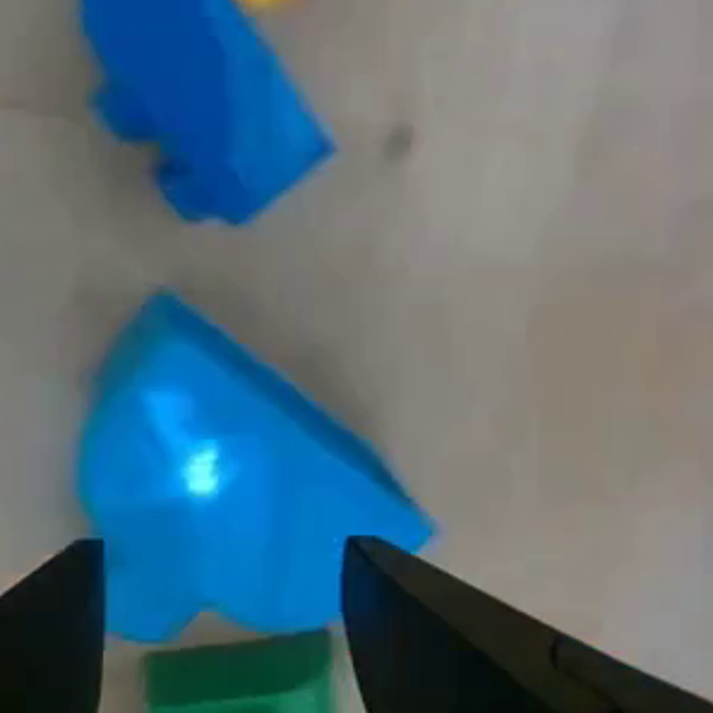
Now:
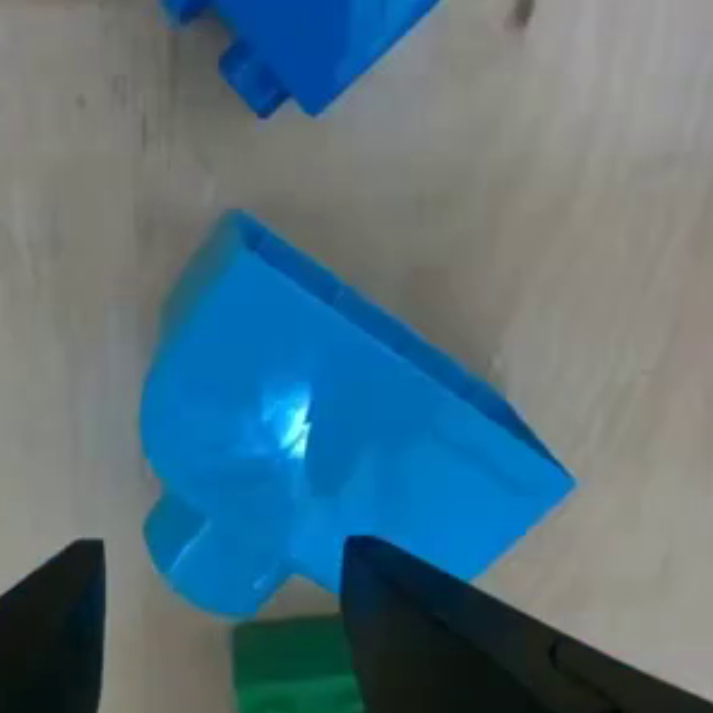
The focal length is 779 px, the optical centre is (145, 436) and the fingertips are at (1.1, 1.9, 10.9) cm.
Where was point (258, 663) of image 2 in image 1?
[168, 687]
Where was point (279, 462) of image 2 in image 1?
[197, 505]
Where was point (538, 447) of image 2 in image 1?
[405, 501]
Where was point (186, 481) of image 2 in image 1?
[116, 519]
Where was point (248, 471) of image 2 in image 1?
[171, 512]
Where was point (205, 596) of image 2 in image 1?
[126, 625]
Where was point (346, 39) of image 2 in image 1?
[263, 168]
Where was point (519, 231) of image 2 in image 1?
[398, 318]
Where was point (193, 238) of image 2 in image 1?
[124, 313]
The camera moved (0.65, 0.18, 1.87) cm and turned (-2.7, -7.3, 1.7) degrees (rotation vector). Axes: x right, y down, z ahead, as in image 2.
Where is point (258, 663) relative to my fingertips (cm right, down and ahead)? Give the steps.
Match in image 1: (168, 687)
Lens distortion: small
Corrected for the turn = (168, 687) rotated by (2.7, 7.3, -1.7) degrees = (274, 648)
Shift in x = 274 − 258 = 16 px
Pixels from centre = 274 − 145 = 129 px
Depth = (focal length × move right − pixels from centre × move ahead) / shift = (779 × 0.65 − 129 × 1.87) / 16 = (506.35 − 241.23) / 16 = 265.12 / 16 = 16.6 cm
Right of the camera = (x − centre x) × depth / focal length = (258 − 145) × 16.6 / 779 = 2.4 cm
Down from the camera = (y − centre y) × depth / focal length = (663 − 436) × 16.6 / 779 = 4.8 cm
Offset = (right, down, depth) − fingertips = (2.4, 4.8, 16.6) − (1.1, 1.9, 10.9) = (1.3, 2.9, 5.7) cm
Between the fingers? no
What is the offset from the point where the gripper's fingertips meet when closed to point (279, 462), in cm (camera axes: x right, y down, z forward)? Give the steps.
Match in image 1: (197, 505)
Lens distortion: small
Corrected for the turn = (197, 505) rotated by (2.7, 7.3, -1.7) degrees = (299, 466)
Shift in x = 299 − 279 = 20 px
Pixels from centre = 299 − 145 = 154 px
Depth = (focal length × move right − pixels from centre × move ahead) / shift = (779 × 0.65 − 154 × 1.87) / 20 = (506.35 − 287.98) / 20 = 218.37 / 20 = 10.9 cm
Right of the camera = (x − centre x) × depth / focal length = (279 − 145) × 10.9 / 779 = 1.9 cm
Down from the camera = (y − centre y) × depth / focal length = (462 − 436) × 10.9 / 779 = 0.4 cm
Offset = (right, down, depth) − fingertips = (1.9, 0.4, 10.9) − (1.1, 1.9, 10.9) = (0.8, -1.5, 0.0) cm
Between the fingers? maybe
